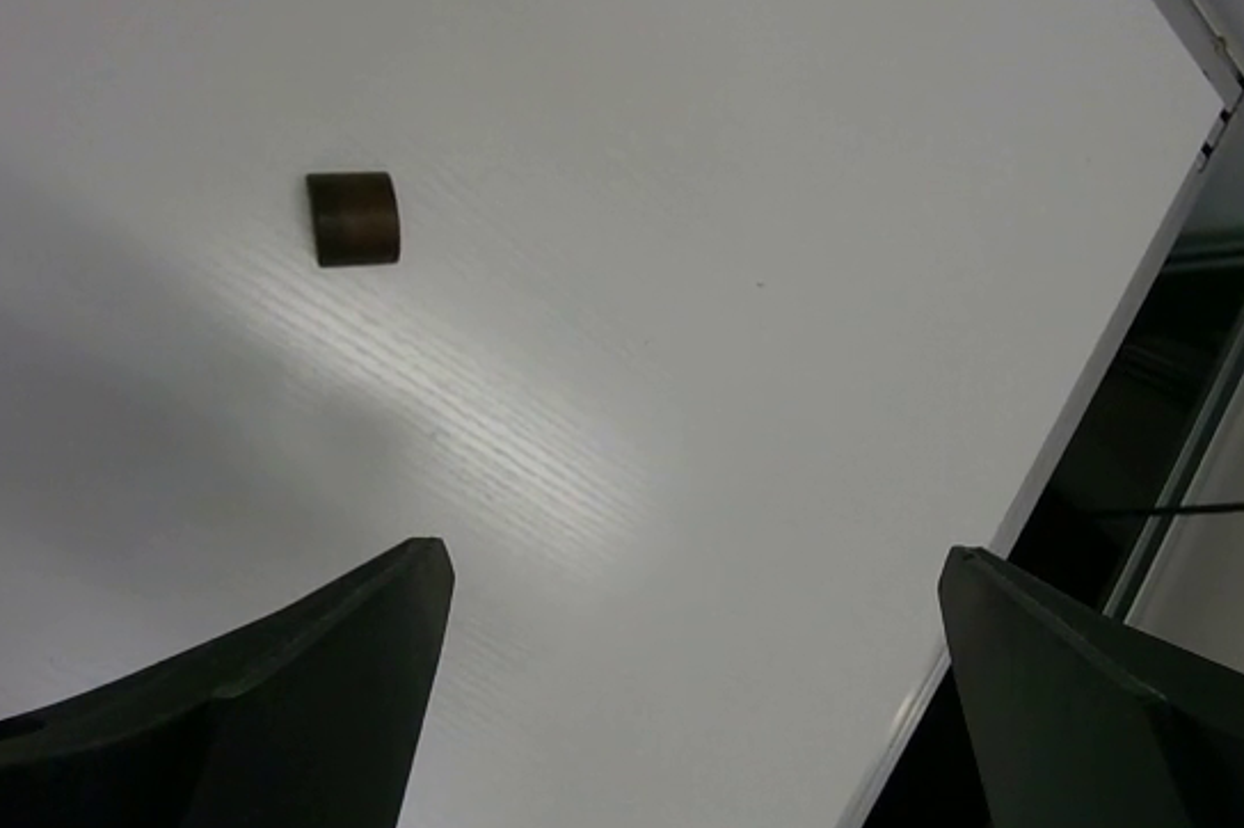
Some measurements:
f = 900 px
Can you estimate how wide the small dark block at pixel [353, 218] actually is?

3.1cm, roughly.

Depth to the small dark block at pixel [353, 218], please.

I'd estimate 33.1cm.

